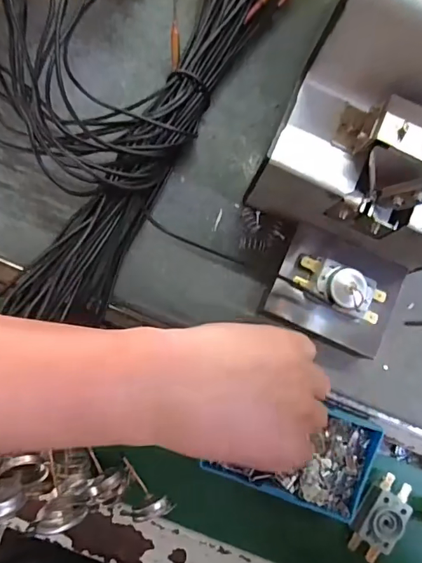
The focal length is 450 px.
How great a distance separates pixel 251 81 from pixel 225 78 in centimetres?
2.0

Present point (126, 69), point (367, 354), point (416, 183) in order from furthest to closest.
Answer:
point (126, 69) > point (367, 354) > point (416, 183)

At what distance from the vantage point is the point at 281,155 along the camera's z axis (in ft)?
0.800

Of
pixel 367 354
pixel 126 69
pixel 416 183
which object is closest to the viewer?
pixel 416 183

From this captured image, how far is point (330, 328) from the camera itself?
291 mm

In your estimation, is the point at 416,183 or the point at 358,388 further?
the point at 358,388

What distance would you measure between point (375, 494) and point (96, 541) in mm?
202

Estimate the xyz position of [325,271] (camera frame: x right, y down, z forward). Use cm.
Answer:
(7.2, -0.6, 28.4)

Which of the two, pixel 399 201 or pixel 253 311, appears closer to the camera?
pixel 399 201

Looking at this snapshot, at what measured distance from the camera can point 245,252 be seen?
0.313 meters

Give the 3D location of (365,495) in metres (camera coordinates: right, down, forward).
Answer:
(0.113, 0.157, 0.326)

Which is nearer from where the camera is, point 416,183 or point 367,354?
point 416,183

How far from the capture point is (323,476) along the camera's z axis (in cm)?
31.7

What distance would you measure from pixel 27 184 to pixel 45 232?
37 millimetres

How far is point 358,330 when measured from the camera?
0.294m

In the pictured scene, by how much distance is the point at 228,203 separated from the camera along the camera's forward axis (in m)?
0.319

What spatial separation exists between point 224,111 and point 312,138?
11.0 cm

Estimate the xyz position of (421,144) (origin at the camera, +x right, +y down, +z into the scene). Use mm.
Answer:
(105, -68, 223)

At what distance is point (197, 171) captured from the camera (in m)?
0.322

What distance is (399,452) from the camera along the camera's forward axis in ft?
1.173

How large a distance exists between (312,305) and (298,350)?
0.143 ft

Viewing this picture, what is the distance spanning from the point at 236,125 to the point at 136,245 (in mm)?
118

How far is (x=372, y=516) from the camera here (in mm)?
319
